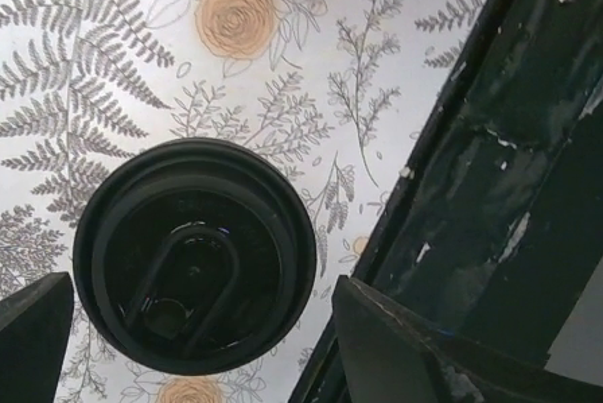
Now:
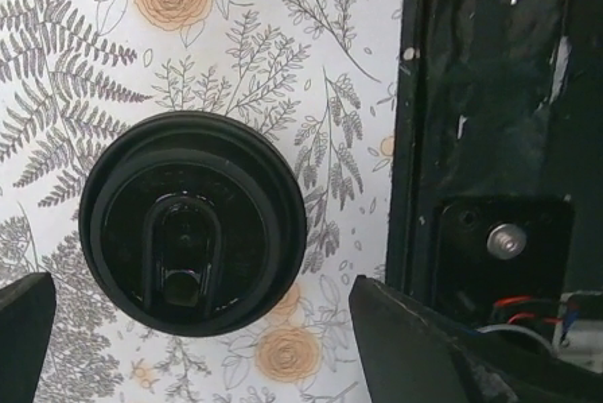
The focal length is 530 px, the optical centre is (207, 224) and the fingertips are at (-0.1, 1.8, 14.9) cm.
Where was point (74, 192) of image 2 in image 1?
[48, 165]
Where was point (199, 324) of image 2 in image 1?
[171, 359]
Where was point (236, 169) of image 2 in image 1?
[278, 224]
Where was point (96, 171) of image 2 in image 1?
[126, 168]
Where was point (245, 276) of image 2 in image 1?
[241, 329]
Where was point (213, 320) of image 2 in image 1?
[189, 360]
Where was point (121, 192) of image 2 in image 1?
[152, 201]
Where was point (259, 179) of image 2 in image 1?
[292, 241]
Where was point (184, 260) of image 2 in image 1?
[182, 291]
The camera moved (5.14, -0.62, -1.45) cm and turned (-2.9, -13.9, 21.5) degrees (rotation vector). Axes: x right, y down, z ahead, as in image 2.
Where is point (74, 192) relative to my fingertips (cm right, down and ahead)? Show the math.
In image 1: (48, 165)
Lens distortion: small
With the camera's turn undone = (48, 165) rotated by (2.9, 13.9, -21.5) degrees = (163, 178)
Shift in x = 163 - 74 = 89 px
Pixels from centre = 163 - 207 = -44 px
Depth = (focal length · move right - pixels from centre · move ahead) / shift = (530 · 5.14 - (-44) · (-1.45)) / 89 = (2724.2 - 63.8) / 89 = 2660.4 / 89 = 29.9 cm
Right of the camera = (x - centre x) · depth / focal length = (74 - 207) · 29.9 / 530 = -7.5 cm
Down from the camera = (y - centre y) · depth / focal length = (192 - 224) · 29.9 / 530 = -1.8 cm
From the fingertips = (right, down, depth) - fingertips = (-7.5, -1.8, 29.9) - (-0.1, 1.8, 14.9) = (-7.4, -3.6, 15.0) cm
Is that point where the fingertips would close? no
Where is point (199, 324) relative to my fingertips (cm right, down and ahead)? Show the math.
In image 1: (171, 359)
Lens distortion: small
With the camera's turn undone = (171, 359) rotated by (2.9, 13.9, -21.5) degrees = (345, 314)
Shift in x = 345 - 199 = 146 px
Pixels from centre = 345 - 207 = 138 px
Depth = (focal length · move right - pixels from centre · move ahead) / shift = (530 · 5.14 - 138 · (-1.45)) / 146 = (2724.2 - (-200.1)) / 146 = 2924.3 / 146 = 20.0 cm
Right of the camera = (x - centre x) · depth / focal length = (199 - 207) · 20.0 / 530 = -0.3 cm
Down from the camera = (y - centre y) · depth / focal length = (324 - 224) · 20.0 / 530 = 3.8 cm
From the fingertips = (right, down, depth) - fingertips = (-0.3, 3.8, 20.0) - (-0.1, 1.8, 14.9) = (-0.2, 2.0, 5.1) cm
Is that point where the fingertips would close? no
